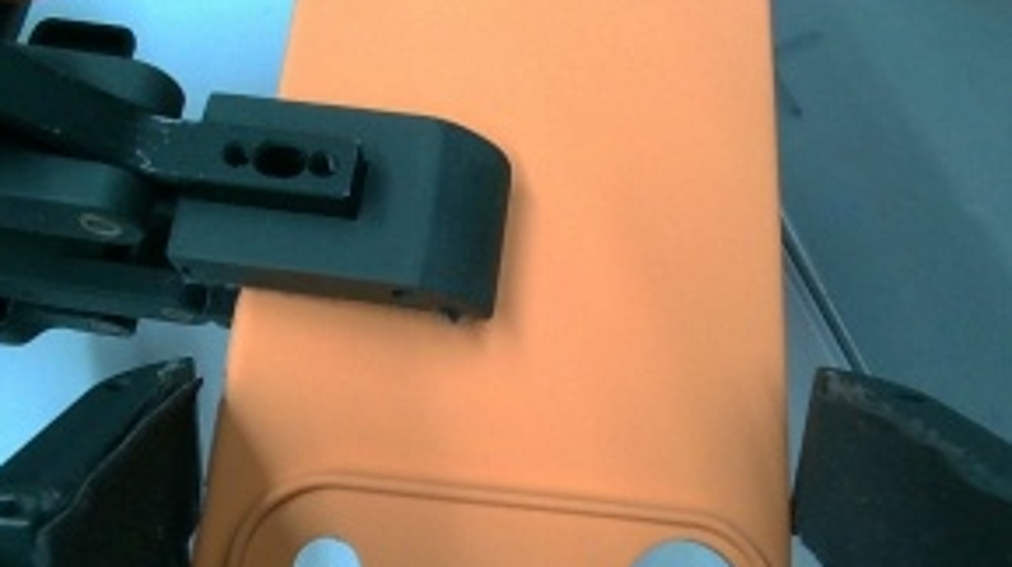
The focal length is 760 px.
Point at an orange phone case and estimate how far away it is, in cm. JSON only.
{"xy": [534, 442], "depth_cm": 8.2}
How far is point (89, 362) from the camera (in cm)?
20.8
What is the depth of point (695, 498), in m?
0.08
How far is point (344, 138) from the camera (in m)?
0.09
